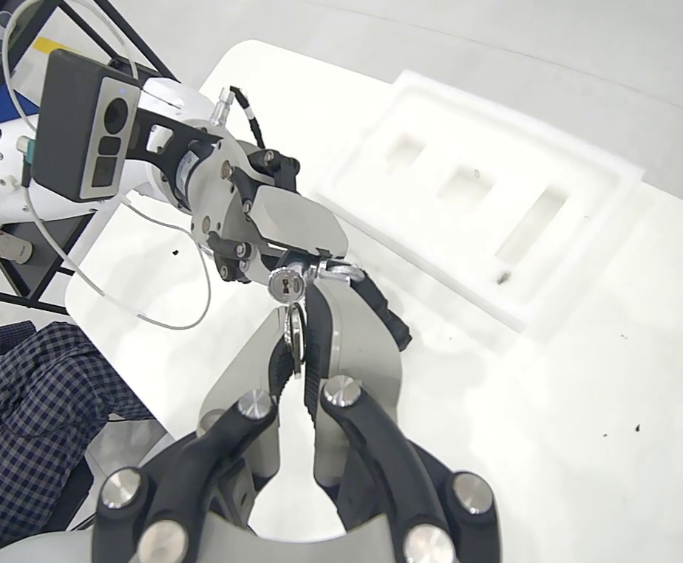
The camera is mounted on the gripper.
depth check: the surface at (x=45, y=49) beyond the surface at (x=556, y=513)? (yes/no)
yes
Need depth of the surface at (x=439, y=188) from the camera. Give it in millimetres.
441 millimetres or so.
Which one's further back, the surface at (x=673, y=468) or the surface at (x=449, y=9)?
The surface at (x=449, y=9), I'd say.
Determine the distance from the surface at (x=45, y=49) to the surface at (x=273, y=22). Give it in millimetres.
approx 1553 millimetres
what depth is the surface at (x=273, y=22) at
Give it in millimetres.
Depth: 1519 millimetres.
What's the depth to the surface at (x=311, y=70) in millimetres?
It's 566 millimetres away.
